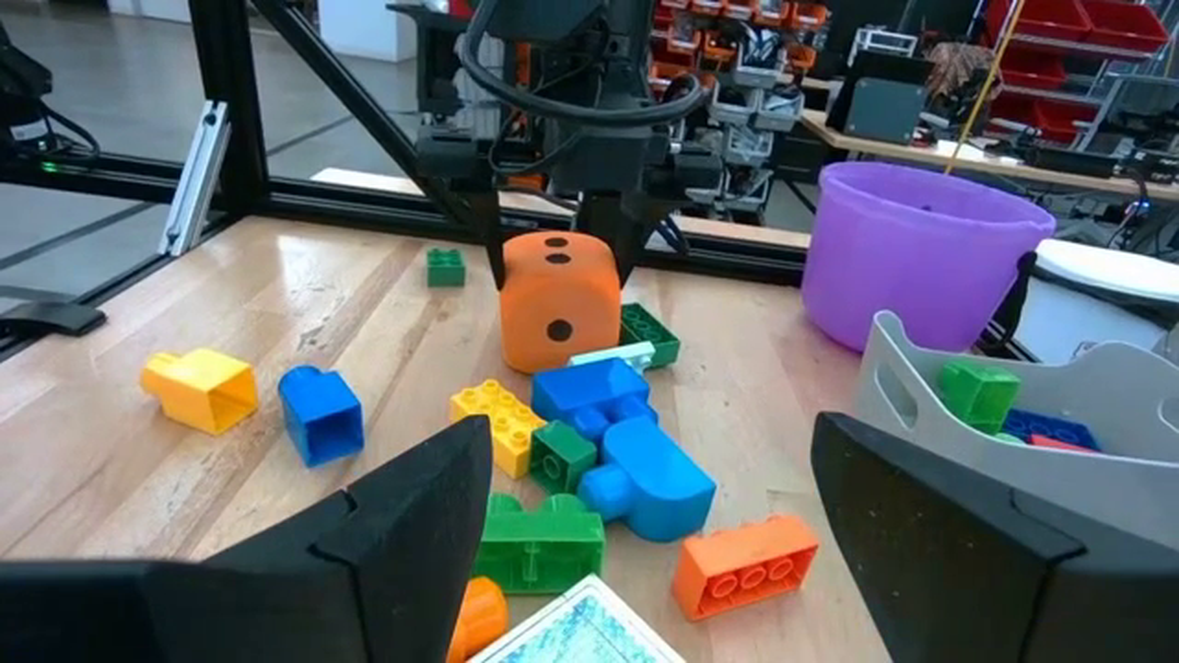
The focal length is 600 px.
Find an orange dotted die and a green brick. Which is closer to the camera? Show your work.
Orange dotted die: pixel (562, 291), depth ≈ 38.7 cm
Green brick: pixel (542, 549), depth ≈ 25.9 cm
Depths: 25.9 < 38.7
Answer: green brick
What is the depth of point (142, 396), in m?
0.347
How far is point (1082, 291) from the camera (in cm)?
159.7
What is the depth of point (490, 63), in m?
0.273
